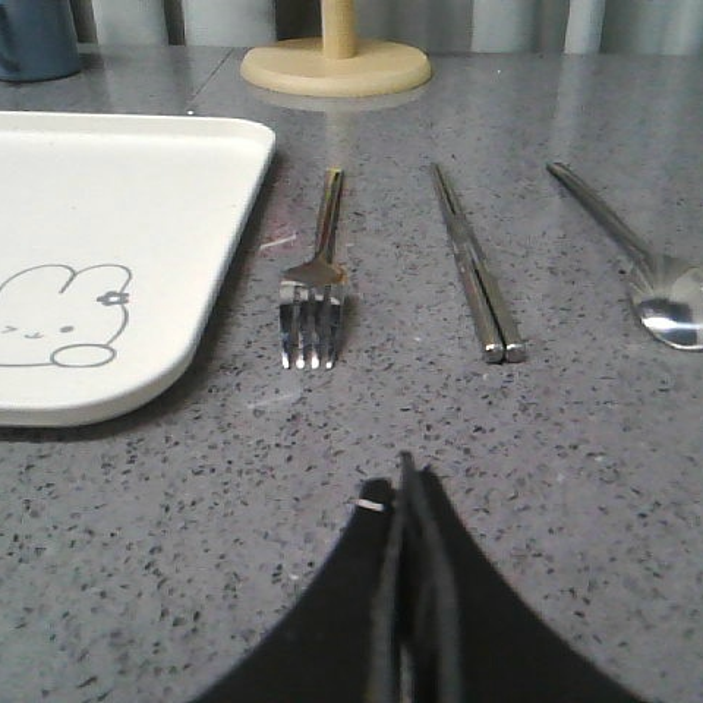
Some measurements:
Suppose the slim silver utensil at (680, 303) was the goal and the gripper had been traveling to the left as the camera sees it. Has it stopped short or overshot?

Overshot

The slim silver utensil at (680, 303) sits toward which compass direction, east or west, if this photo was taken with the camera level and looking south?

West

